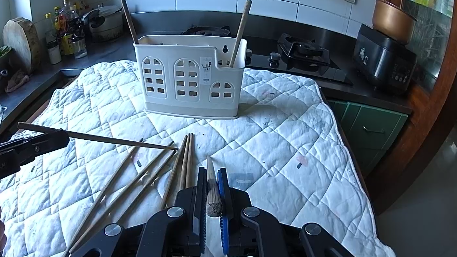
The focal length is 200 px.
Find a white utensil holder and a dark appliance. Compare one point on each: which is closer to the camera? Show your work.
White utensil holder: at (187, 79), depth ≈ 33.8 cm
Dark appliance: at (371, 54), depth ≈ 59.6 cm
Depths: 33.8 < 59.6
Closer to the camera: white utensil holder
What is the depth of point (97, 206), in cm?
22.7
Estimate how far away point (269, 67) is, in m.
0.66
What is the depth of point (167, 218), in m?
0.07
